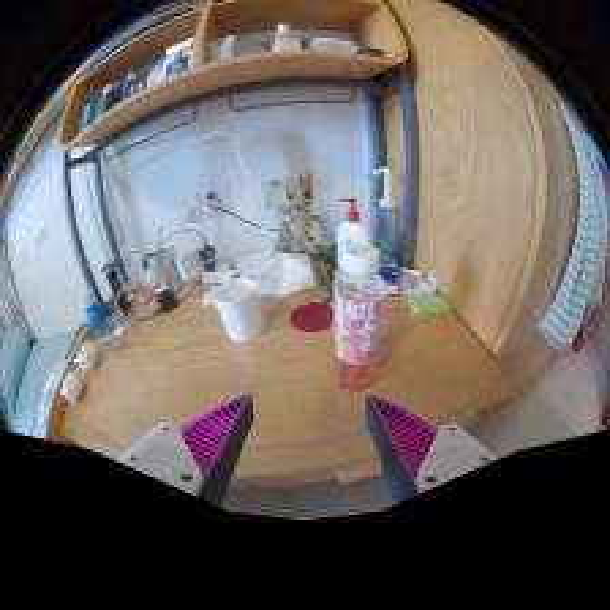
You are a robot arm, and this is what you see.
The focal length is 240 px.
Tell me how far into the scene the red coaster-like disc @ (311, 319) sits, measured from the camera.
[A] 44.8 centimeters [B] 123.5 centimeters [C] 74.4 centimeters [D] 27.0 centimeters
A
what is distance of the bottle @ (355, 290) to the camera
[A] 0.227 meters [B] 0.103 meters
A
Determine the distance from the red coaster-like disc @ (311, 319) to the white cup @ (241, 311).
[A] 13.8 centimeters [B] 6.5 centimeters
A
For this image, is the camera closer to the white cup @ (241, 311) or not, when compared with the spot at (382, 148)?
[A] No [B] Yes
B
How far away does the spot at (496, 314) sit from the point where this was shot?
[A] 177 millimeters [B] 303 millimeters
B
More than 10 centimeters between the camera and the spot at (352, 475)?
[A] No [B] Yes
B
